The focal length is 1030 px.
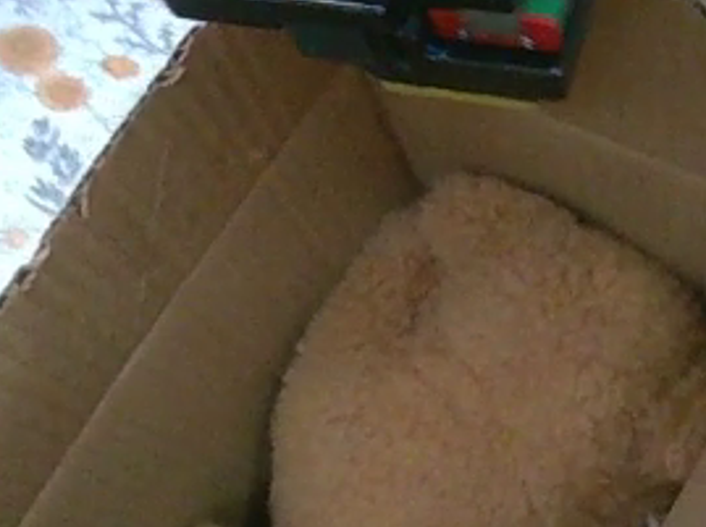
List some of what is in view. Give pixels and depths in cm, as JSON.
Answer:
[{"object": "tan plush toy", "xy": [494, 412], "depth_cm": 28.7}]

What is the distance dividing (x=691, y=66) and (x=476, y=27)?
82mm

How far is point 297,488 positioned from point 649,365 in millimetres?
109

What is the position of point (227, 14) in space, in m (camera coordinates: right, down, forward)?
(-0.020, -0.040, 0.166)

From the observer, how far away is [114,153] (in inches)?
8.71

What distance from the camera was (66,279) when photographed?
0.226m

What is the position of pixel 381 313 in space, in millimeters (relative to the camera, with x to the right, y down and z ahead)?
(9, 16, 318)

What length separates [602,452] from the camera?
0.280 metres

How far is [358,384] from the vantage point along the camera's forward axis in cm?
30.7

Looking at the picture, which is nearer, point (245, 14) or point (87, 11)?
point (245, 14)

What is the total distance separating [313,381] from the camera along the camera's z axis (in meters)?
0.315

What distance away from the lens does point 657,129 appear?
24.2cm

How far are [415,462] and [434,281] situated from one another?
55mm

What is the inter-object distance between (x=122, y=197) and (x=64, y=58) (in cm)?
39.5

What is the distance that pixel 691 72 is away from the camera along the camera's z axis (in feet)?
0.718

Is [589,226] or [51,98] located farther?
[51,98]

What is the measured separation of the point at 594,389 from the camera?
0.922ft

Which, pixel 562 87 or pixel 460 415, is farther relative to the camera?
pixel 460 415
